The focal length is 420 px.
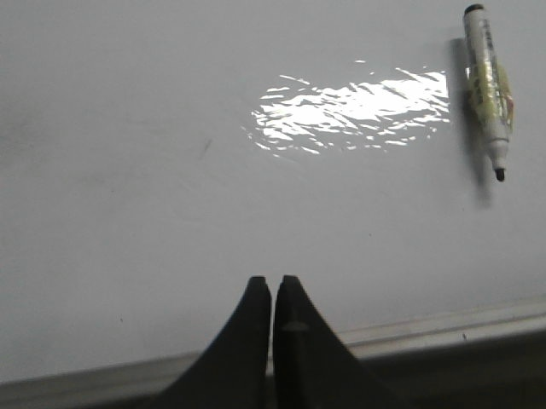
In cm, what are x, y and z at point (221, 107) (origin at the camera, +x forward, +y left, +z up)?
(29.5, 3.7, 5.6)

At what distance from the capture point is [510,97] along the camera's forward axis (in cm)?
28.4

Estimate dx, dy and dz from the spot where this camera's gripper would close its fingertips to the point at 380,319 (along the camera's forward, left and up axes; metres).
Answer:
(0.126, -0.062, -0.042)

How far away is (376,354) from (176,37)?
0.25 metres

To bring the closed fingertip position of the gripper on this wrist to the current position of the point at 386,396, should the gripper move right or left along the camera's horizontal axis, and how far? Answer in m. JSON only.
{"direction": "right", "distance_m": 0.018}

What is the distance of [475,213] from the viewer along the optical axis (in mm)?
269

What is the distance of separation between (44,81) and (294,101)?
177 mm

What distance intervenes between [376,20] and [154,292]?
0.25m

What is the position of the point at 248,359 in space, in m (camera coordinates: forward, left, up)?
(0.074, 0.004, -0.030)

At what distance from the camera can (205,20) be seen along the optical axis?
31.9cm

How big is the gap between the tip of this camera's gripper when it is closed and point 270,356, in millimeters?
71

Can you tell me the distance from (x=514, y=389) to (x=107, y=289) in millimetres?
226

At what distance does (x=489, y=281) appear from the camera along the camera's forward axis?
9.89 inches

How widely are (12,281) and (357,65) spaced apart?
26.7 centimetres

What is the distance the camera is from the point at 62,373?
225 millimetres

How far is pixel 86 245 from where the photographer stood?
0.858ft

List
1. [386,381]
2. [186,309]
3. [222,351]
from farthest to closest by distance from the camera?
[186,309], [386,381], [222,351]

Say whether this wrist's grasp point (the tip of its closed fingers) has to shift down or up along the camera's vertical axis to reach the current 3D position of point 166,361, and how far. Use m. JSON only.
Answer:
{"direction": "down", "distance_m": 0.053}

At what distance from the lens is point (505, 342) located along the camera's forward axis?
22.0cm

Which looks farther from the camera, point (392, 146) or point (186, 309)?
point (392, 146)

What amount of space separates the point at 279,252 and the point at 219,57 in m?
0.15

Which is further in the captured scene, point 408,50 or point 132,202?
point 408,50

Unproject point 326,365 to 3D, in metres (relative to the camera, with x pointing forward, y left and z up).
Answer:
(0.073, -0.009, -0.031)

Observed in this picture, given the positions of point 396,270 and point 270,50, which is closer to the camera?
point 396,270

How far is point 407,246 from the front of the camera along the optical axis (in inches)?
10.28

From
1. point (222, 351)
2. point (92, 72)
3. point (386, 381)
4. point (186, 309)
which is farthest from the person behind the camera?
point (92, 72)

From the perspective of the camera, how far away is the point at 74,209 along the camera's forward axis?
0.882 ft
